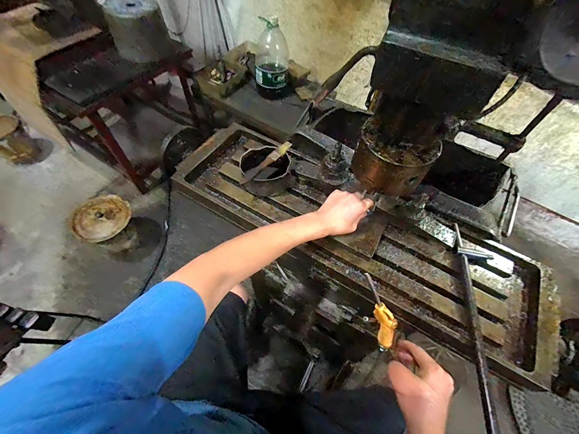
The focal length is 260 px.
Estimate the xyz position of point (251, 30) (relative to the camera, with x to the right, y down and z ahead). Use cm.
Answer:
(-26.0, -128.3, 179.6)

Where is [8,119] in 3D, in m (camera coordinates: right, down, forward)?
(-1.639, -0.571, 1.525)

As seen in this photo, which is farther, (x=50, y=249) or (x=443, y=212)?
(x=50, y=249)

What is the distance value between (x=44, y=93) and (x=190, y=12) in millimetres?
1012

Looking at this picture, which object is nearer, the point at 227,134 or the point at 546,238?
the point at 227,134

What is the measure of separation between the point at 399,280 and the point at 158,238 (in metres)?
1.41

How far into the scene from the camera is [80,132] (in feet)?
6.01

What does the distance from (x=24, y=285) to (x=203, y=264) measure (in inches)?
63.15

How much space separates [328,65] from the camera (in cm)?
164.9

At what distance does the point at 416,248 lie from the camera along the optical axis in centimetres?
54.4

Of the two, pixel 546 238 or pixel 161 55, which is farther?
pixel 546 238

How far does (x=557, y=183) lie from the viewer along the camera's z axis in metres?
1.37

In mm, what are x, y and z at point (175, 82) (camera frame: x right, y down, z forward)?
(-979, -1162, 2258)

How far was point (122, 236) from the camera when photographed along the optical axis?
52.08 inches

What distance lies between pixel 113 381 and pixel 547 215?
212.5cm

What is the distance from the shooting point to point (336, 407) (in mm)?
691

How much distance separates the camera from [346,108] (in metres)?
0.78

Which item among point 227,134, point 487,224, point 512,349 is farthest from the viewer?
point 227,134

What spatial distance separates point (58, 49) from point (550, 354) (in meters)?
1.86

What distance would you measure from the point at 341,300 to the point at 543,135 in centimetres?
140.7

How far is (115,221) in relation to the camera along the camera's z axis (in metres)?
1.23

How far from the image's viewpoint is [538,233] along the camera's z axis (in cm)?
168.1

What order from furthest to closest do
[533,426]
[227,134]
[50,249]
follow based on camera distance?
1. [50,249]
2. [533,426]
3. [227,134]
